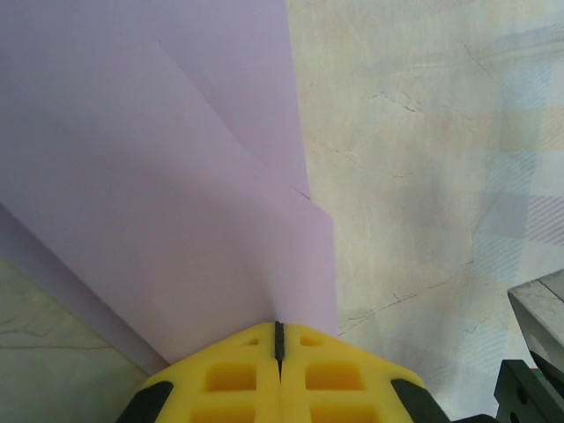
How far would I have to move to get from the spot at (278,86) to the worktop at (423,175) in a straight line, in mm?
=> 92 mm
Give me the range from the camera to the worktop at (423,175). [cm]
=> 15.2 cm
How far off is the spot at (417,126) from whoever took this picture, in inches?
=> 5.7 in
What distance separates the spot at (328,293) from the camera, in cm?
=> 11.3 cm
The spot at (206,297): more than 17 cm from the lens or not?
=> No
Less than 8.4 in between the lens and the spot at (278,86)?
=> Yes
